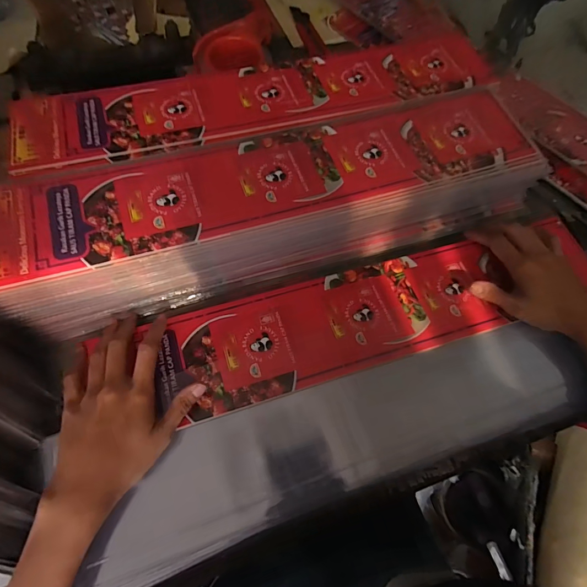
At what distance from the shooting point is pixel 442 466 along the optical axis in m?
0.338

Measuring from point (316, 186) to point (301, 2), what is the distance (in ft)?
1.609

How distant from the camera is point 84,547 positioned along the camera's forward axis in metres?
0.248

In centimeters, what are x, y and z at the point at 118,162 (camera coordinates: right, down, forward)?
(-17.5, -13.0, 35.5)

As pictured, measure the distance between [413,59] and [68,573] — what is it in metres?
0.604

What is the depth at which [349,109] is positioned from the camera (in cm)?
41.1

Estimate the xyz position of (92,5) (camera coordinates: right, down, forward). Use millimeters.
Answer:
(-343, -491, 609)

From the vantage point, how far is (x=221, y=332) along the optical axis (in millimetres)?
354

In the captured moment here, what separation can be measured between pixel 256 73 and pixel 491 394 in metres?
0.434

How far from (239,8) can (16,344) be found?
2.164 feet

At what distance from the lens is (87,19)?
1.944ft

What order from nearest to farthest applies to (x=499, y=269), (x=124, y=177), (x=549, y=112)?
(x=124, y=177) < (x=499, y=269) < (x=549, y=112)

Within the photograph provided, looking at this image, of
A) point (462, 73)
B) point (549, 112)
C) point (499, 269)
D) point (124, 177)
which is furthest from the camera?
point (549, 112)

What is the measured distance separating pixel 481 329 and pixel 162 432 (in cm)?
31.5

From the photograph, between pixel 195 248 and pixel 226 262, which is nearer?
pixel 195 248

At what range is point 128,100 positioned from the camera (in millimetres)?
395

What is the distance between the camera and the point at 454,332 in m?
0.369

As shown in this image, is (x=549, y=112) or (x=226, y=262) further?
(x=549, y=112)

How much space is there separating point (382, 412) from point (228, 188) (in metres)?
0.273

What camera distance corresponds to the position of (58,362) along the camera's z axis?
36.2 cm

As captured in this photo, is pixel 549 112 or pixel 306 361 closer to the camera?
pixel 306 361

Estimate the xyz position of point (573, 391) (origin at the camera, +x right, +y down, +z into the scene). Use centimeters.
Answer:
(27.3, 9.5, 36.3)

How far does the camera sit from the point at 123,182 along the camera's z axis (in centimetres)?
34.1
